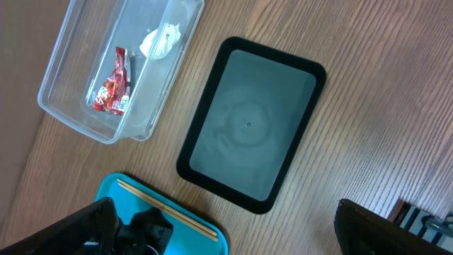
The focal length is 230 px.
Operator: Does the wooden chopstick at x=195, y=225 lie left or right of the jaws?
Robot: Left
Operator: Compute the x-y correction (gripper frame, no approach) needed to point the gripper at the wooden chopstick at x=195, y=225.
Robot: Left by 58 millimetres, down by 294 millimetres
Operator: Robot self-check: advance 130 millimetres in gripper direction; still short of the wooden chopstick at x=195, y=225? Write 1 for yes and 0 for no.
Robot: 1
